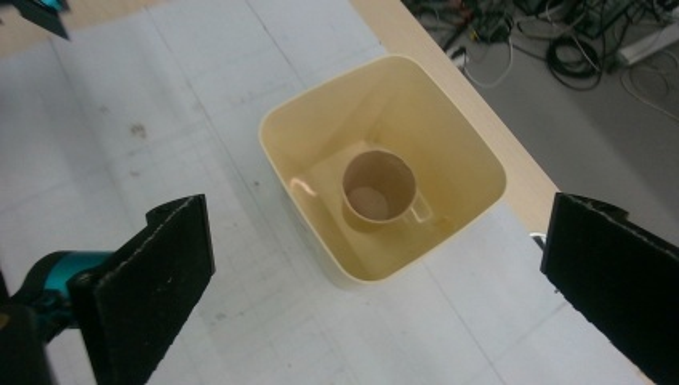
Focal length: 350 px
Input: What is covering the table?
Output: White sheets that look like paper
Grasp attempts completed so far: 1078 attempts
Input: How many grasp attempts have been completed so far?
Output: 1078 attempts
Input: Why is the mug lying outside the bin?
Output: It isn't; it's inside the bin.
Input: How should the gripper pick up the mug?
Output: Reach down from above and grip the mug by its rim or handle, keeping clear of the container's walls.
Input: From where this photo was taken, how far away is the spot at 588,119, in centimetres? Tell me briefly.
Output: In this image, the depth of the spot at 588,119 is roughly 129.0 cm.
